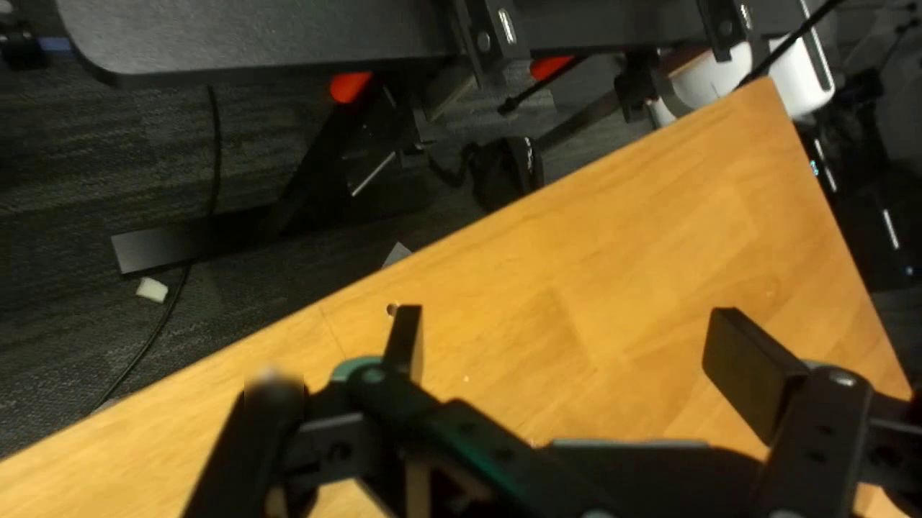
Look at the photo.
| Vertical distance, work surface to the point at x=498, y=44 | 11.8 cm |
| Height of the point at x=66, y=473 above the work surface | 0.0 cm |
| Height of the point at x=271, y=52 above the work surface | 7.3 cm |
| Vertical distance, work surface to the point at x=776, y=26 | 7.6 cm |
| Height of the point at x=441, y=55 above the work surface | 7.3 cm |
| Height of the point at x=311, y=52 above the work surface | 7.2 cm |
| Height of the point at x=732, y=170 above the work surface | 0.0 cm |
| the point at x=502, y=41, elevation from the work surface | 11.9 cm |
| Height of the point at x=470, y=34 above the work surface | 10.0 cm |
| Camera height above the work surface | 31.1 cm |
